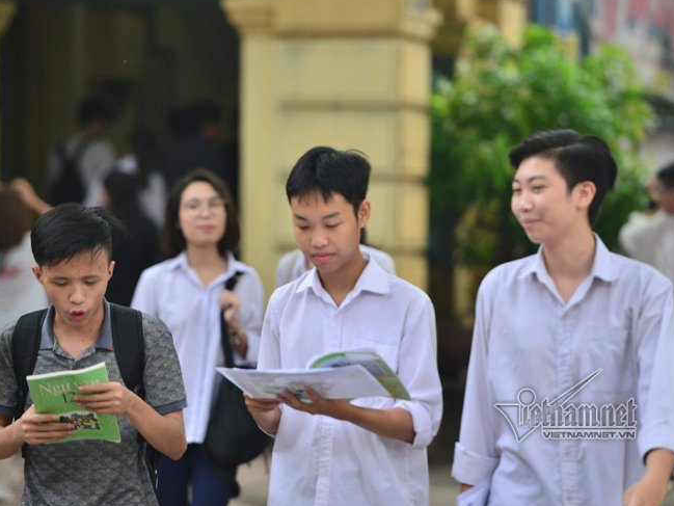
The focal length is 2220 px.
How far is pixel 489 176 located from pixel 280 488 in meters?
11.5

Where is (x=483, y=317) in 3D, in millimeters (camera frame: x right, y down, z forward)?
(463, 204, 7014)

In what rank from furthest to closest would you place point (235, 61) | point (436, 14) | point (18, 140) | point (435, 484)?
point (235, 61) > point (18, 140) > point (436, 14) > point (435, 484)

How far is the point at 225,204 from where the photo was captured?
10.6m

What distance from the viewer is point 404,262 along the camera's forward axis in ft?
58.7

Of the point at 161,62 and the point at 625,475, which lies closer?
the point at 625,475

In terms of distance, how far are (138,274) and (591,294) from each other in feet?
26.1

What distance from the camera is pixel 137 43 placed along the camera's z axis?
29341 mm

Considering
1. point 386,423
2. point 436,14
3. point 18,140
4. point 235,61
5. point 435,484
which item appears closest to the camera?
point 386,423

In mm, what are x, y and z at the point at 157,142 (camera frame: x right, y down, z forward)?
(-2280, -1397, 28113)

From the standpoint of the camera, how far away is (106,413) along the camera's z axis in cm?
588

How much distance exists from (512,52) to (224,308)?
10268 millimetres

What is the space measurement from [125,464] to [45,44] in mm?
20404

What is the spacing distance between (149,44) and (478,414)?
22.8 metres

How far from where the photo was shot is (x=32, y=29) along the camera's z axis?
2590 centimetres

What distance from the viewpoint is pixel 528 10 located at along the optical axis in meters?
25.7

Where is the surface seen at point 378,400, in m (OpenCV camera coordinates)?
(0.13, 0.45, 6.76)

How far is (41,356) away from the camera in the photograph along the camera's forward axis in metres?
6.31

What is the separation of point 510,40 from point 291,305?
58.3 ft

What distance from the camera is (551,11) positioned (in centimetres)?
2705

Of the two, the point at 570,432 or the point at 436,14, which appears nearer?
the point at 570,432

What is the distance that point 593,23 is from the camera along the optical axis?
98.3ft

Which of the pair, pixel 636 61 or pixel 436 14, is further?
pixel 636 61
